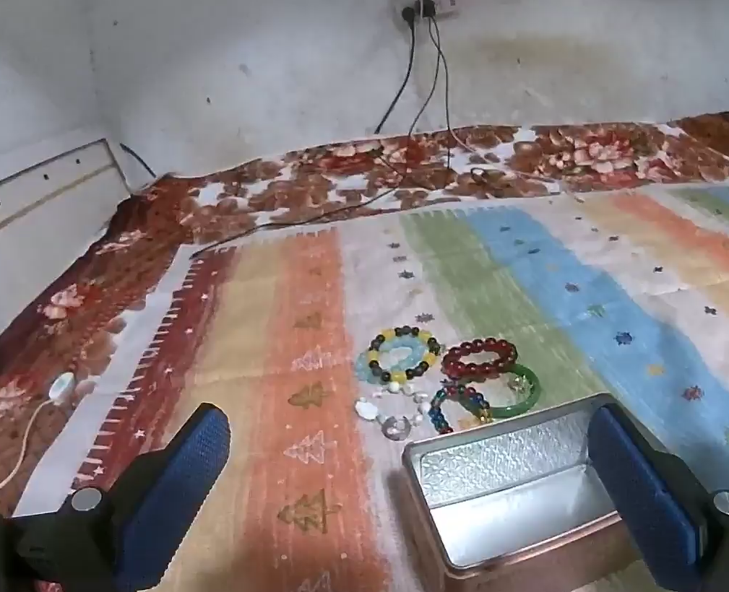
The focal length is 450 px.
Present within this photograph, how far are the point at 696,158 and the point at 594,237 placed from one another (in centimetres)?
66.1

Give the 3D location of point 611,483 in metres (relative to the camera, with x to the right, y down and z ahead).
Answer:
(0.058, 0.046, 0.088)

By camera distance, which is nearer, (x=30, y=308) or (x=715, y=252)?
(x=715, y=252)

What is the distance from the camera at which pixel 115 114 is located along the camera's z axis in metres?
1.113

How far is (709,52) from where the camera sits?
989 mm

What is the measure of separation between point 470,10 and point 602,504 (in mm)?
1201

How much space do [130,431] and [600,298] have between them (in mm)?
536

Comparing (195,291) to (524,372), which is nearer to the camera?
(524,372)

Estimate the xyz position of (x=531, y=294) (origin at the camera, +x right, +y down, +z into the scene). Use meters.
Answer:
(0.202, -0.001, 0.513)

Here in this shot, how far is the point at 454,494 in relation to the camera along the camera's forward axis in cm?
26.6

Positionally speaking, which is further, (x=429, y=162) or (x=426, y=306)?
(x=429, y=162)

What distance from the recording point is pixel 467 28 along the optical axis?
1030mm

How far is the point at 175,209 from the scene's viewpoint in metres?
0.987

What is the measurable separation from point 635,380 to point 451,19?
3.511ft

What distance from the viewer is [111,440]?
0.361 meters

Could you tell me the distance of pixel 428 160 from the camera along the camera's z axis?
1.078 meters

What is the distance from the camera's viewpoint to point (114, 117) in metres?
1.118
